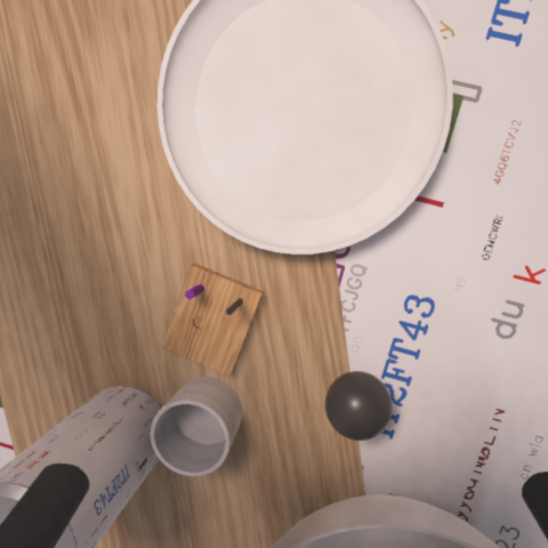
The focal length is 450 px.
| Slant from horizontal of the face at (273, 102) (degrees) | 0° |
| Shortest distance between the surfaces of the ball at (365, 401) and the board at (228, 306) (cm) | 6 cm |
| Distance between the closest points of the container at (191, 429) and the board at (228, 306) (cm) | 1 cm |
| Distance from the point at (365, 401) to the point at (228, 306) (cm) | 11 cm |
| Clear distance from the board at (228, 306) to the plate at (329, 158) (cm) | 3 cm |
